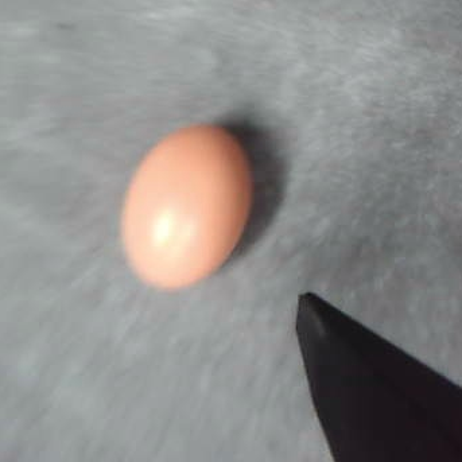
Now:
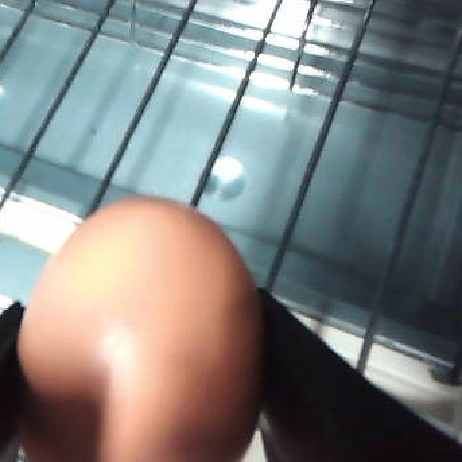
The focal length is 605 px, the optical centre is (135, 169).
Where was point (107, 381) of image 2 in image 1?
moved
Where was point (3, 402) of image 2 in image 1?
on the gripper
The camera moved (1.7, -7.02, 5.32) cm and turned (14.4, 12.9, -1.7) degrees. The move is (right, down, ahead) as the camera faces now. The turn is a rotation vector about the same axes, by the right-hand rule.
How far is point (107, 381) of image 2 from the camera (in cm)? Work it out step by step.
Same point in image 1: it moved, so can't triangulate
Depth by eye ≈ 8.7 cm
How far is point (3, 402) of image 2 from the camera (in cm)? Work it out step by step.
Same point in image 1: it moves with the camera, so can't triangulate
Depth by eye ≈ 9.6 cm
